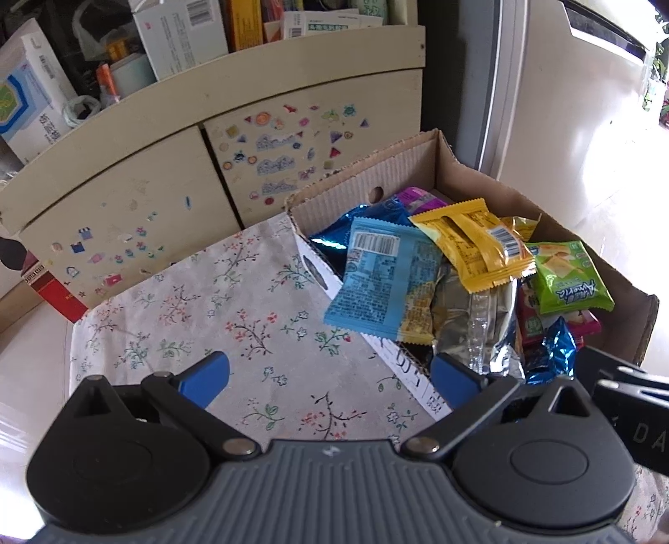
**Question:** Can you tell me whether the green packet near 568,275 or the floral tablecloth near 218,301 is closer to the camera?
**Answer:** green packet

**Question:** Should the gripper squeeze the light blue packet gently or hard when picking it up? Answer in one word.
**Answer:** Gently

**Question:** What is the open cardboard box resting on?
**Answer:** A floral-patterned cloth

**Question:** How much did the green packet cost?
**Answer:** The photo doesn't show what the green packet cost, so I can't tell.

